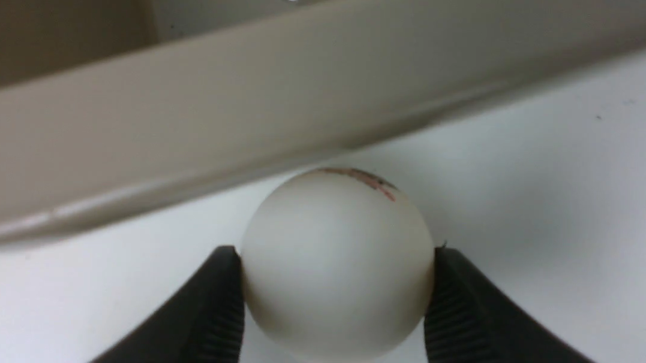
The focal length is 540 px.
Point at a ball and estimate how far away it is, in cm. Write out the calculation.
Location: (339, 248)
Opposite edges: (243, 265), (432, 265)
Span in the image = 432 - 243 = 189 px
Physical span ≈ 3.7 cm
Distance from the camera = focal length · physical span / span in the image = 540 · 3.7 / 189 = 10.6 cm
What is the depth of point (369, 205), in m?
0.10
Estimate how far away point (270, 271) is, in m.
0.10
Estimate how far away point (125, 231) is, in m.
0.14
